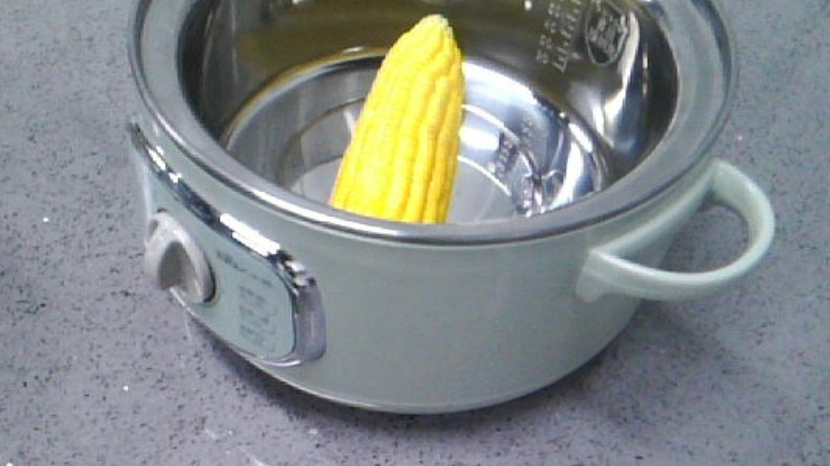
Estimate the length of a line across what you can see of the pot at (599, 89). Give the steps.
Physical span ≈ 23.0 cm
Endpoints: (144, 201), (768, 201)
Span in pixels = 768 - 144 = 624 px
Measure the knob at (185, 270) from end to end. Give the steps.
Physical span ≈ 3.6 cm
Endpoints: (148, 234), (211, 296)
Span in pixels = √((211 - 148)² + (296 - 234)²) = 88 px
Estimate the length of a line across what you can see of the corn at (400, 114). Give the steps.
Physical span ≈ 4.4 cm
Endpoints: (364, 105), (457, 130)
Span in pixels = √((457 - 364)² + (130 - 105)²) = 96 px
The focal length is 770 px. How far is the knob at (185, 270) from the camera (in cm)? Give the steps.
Distance = focal length × physical span / span in pixels = 770 × 3.6 / 88 = 31.5 cm
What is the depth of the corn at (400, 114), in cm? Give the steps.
Distance = focal length × physical span / span in pixels = 770 × 4.4 / 96 = 35.3 cm
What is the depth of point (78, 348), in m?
0.379
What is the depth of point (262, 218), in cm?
26.2
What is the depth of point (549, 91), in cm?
38.8
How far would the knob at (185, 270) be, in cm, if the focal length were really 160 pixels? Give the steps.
Distance = focal length × physical span / span in pixels = 160 × 3.6 / 88 = 6.5 cm
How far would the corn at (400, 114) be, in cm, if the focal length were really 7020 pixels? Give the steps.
Distance = focal length × physical span / span in pixels = 7020 × 4.4 / 96 = 321.8 cm
